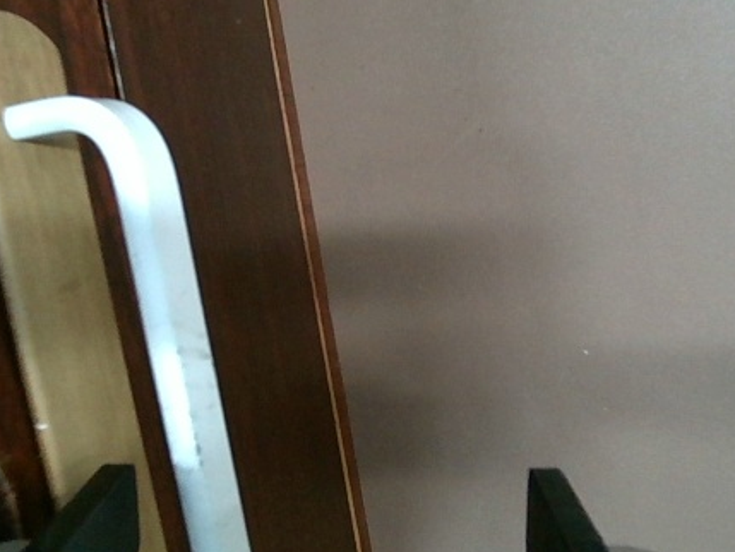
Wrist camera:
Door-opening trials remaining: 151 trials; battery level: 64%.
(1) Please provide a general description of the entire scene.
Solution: The photo shows a close, tilted view of a pale bar-shaped handle in front of a yellowish panel and dark brown, wood-like framing. A plain greyish surface with soft shadows fills the right side. Two dark gripper tips are visible along the bottom edge.
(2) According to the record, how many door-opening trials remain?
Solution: There are 151 trials remaining.
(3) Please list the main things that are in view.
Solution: Pale handle, yellowish panel, brown framing, greyish surface, dark gripper tips
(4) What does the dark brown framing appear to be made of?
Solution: It appears to be made of wood or a wood-like material.
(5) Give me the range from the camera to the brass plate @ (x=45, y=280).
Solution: 0.146 meters.
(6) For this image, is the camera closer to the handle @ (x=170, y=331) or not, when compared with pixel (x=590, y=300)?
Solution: Yes.
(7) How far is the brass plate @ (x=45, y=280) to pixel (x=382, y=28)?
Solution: 0.177 meters.
